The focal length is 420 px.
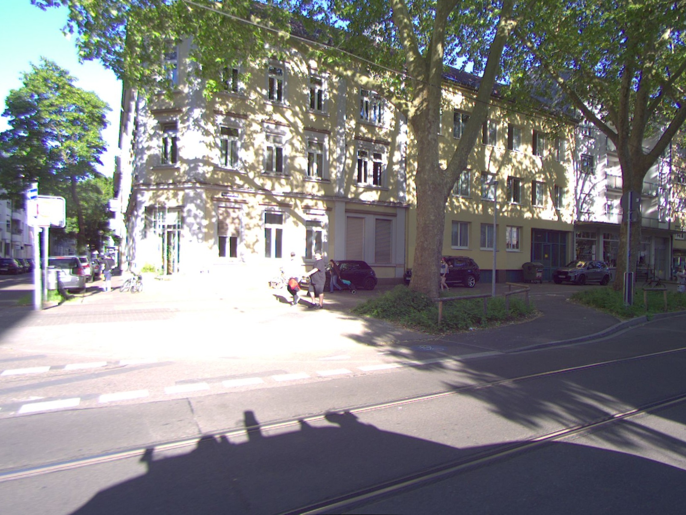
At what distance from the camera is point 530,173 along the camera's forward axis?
102 ft

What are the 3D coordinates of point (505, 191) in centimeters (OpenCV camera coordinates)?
(1272, -497, 3256)

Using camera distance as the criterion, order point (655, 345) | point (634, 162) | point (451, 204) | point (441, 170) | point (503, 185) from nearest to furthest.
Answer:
point (655, 345), point (441, 170), point (634, 162), point (451, 204), point (503, 185)

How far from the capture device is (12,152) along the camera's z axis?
88.1 ft

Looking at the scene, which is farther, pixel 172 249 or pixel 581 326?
pixel 172 249

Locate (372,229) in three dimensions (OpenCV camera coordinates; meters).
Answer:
(1.77, -1.59, 24.73)

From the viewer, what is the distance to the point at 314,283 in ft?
44.2

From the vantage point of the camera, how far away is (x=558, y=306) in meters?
13.7

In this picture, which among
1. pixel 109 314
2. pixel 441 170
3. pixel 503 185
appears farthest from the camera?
pixel 503 185

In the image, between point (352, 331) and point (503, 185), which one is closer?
point (352, 331)

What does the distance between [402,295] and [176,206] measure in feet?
42.5

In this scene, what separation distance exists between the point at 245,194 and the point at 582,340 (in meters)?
16.5

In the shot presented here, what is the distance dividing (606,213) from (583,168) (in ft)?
13.9

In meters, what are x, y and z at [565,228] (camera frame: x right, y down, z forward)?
(18.03, -2.23, 33.61)

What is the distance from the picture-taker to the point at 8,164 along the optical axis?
27.1 metres

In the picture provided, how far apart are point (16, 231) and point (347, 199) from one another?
53612 mm

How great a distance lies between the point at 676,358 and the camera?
6.65 meters

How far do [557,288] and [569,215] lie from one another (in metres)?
13.7

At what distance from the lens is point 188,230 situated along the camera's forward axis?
64.9 feet

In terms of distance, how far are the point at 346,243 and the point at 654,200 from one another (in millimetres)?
34690

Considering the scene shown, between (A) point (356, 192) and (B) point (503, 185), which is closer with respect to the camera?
(A) point (356, 192)

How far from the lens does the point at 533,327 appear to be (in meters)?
9.67

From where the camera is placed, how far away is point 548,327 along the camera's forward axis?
965 centimetres
